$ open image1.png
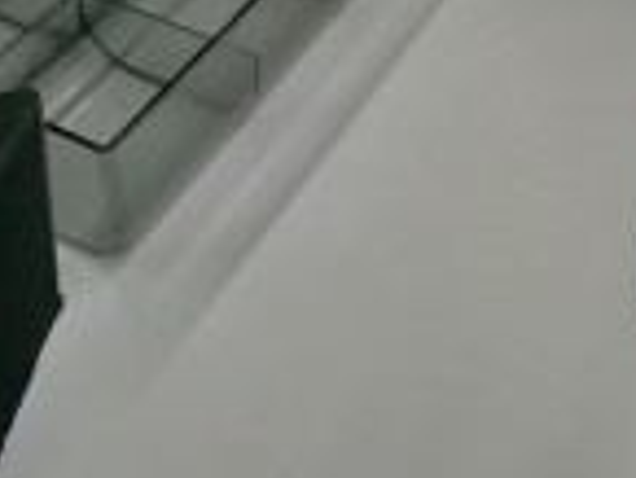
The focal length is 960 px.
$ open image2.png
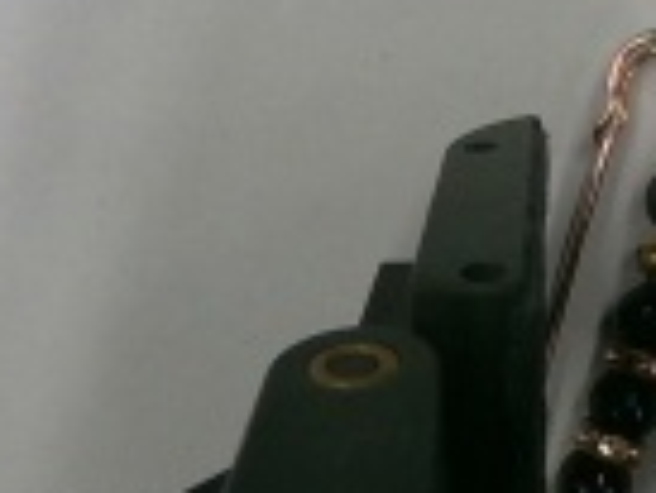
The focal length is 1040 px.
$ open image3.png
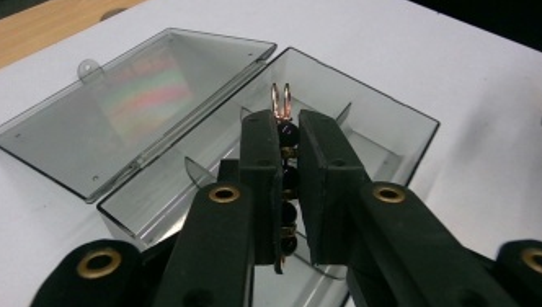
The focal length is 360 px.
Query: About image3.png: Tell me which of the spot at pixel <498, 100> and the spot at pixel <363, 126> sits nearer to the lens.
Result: spot at pixel <363, 126>
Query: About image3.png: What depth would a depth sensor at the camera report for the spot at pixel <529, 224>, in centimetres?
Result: 25.6
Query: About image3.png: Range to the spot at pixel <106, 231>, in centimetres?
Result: 21.0
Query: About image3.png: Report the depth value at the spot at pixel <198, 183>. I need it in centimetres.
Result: 23.1
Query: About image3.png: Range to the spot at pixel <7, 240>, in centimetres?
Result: 19.8
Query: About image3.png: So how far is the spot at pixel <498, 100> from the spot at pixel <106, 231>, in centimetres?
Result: 35.5
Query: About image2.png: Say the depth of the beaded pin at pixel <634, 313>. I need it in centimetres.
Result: 10.3
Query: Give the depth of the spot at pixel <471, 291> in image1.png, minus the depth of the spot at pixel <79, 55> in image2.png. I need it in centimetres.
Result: 11.0
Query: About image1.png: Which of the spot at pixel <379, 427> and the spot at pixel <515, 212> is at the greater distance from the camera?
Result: spot at pixel <515, 212>
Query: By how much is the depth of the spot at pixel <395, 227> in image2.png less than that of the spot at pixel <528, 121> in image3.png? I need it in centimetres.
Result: 21.0
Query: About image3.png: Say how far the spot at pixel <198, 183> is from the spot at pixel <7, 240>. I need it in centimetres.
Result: 11.4
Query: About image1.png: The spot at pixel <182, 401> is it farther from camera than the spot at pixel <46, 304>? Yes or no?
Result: yes
